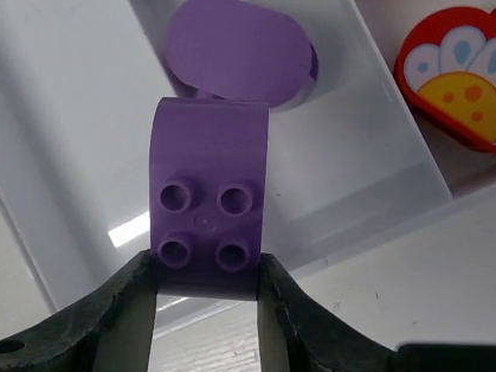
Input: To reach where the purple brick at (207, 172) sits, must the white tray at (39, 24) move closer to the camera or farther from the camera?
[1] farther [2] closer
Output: 2
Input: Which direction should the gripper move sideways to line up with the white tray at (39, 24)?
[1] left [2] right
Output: 1
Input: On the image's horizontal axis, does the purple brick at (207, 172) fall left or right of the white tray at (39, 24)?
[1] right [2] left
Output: 1
